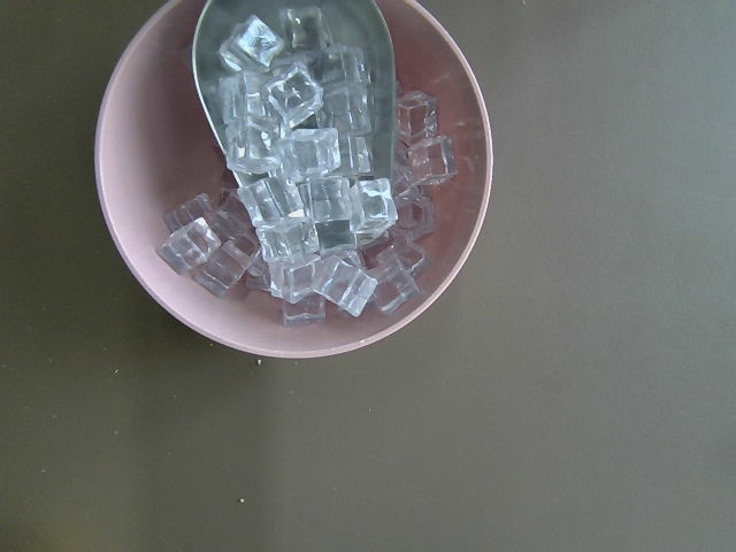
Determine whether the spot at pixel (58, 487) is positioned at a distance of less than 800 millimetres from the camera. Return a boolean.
true
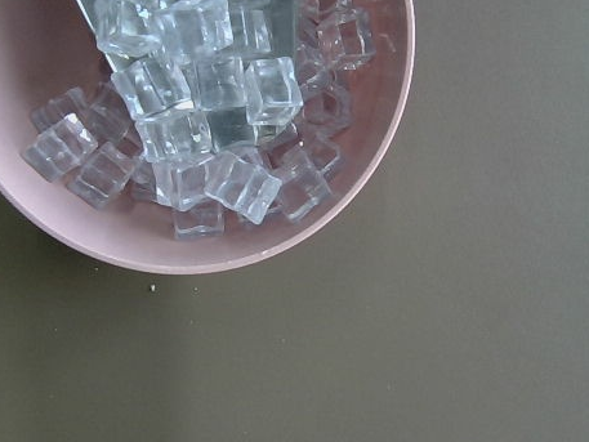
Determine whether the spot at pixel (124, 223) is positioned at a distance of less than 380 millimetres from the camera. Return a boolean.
true
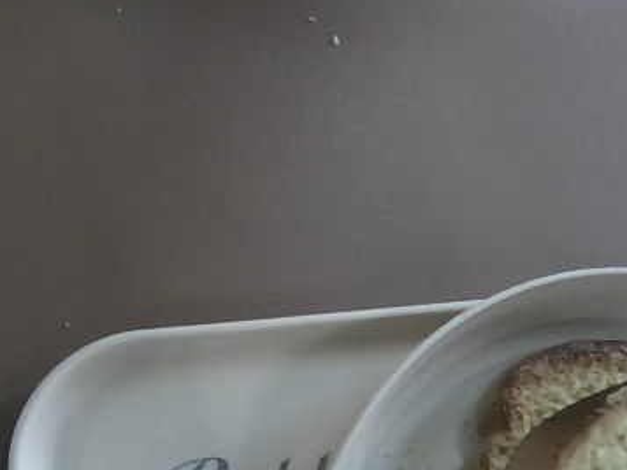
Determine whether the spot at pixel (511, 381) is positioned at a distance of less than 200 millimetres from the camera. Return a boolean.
false
